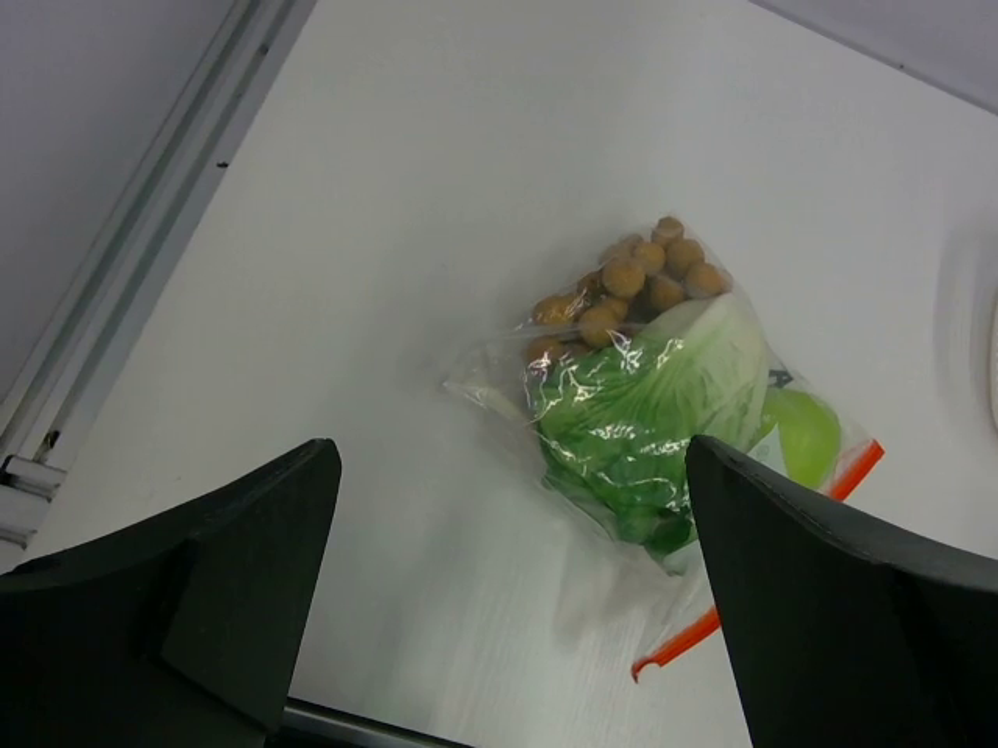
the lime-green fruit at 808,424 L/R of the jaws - Right.
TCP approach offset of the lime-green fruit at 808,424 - 0.150 meters.
